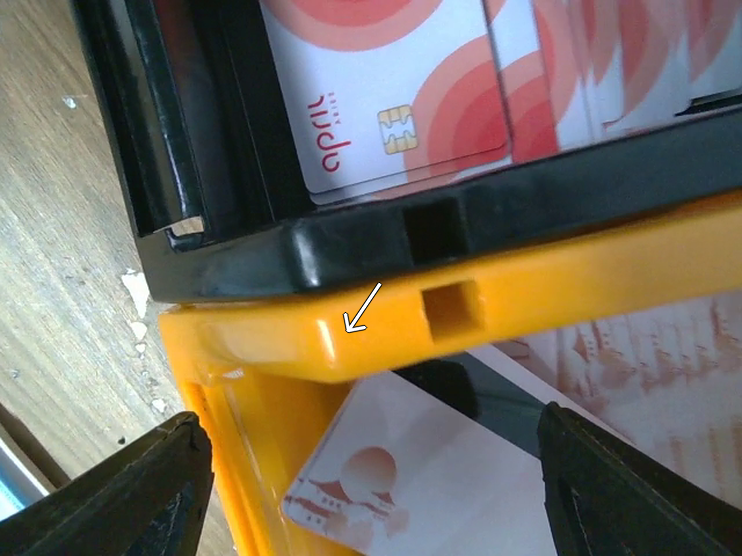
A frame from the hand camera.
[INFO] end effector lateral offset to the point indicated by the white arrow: 0.3 cm left
